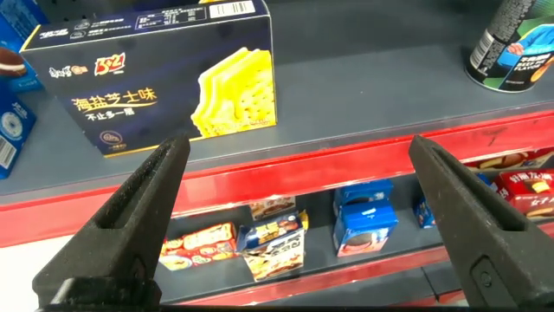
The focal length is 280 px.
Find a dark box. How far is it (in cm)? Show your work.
Location: (164, 78)
Edge pixels: (54, 94), (272, 58)
Span in pixels = √((272 - 54)² + (94 - 58)²) = 221 px
Actual span ≈ 16.3 cm
Distance from the camera = focal length × actual span / span in pixels = 280 × 16.3 / 221 = 20.7 cm
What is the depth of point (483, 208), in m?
0.087
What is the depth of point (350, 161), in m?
0.264
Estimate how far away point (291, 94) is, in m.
0.301
